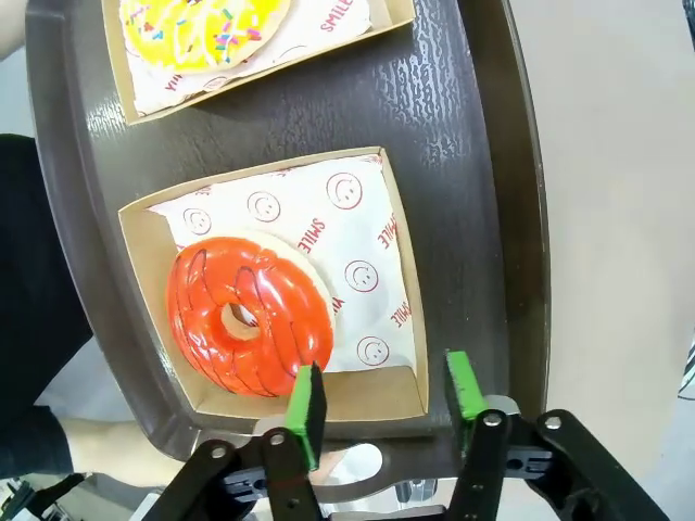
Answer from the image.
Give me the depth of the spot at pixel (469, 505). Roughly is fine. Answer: about 7 cm
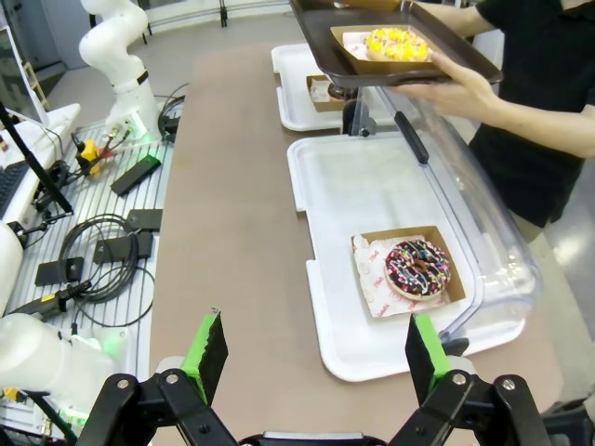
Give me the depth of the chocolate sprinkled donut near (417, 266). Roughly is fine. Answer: about 45 cm
